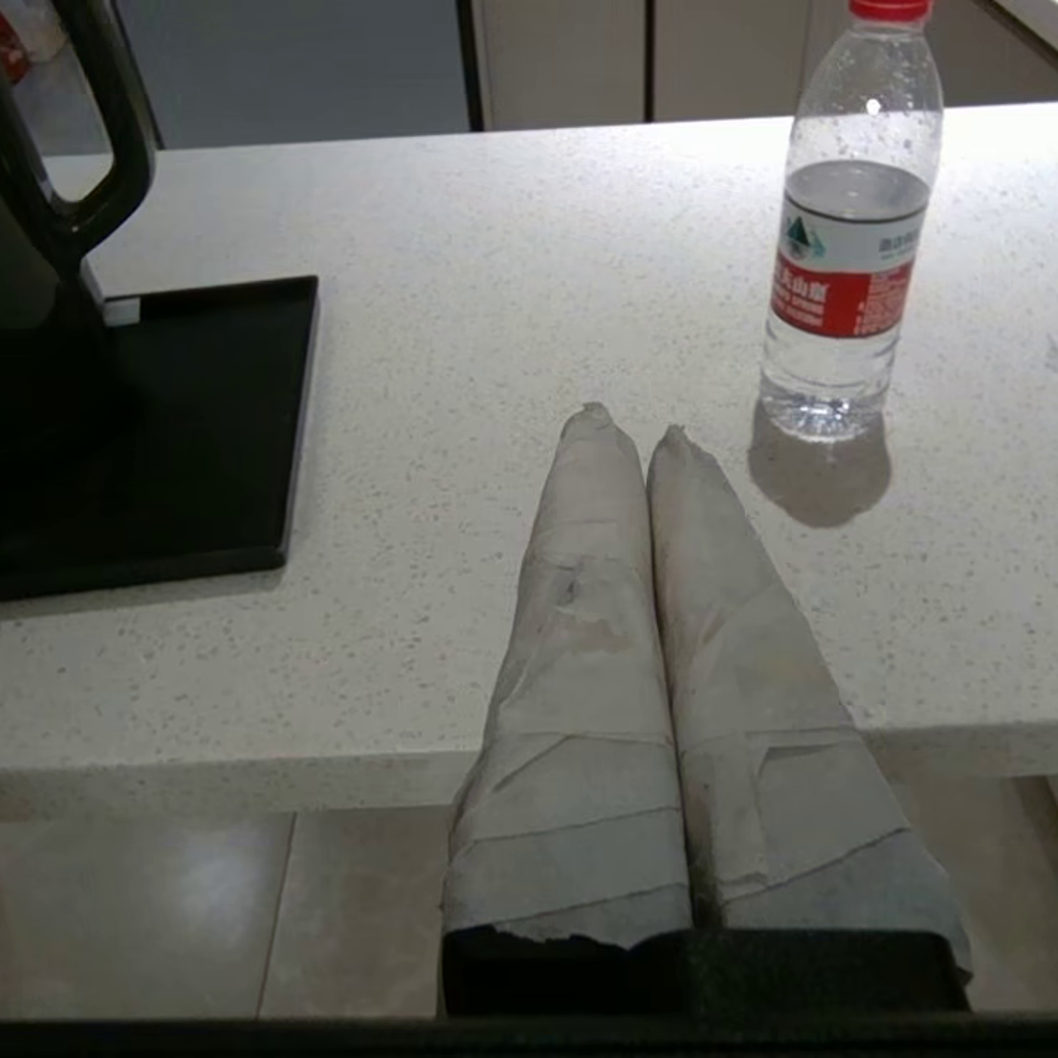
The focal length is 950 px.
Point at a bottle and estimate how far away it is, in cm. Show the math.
Pixel: (844, 265)
Edges: (779, 218), (920, 235)
Size in the image = √((920 − 779)² + (235 − 218)²) = 142 px
Actual size ≈ 5.9 cm
Distance = focal length × actual size ÷ size in the image = 950 × 5.9 ÷ 142 = 39.5 cm
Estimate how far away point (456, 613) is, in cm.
39.4
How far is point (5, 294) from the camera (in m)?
0.428
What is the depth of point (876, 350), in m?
0.426
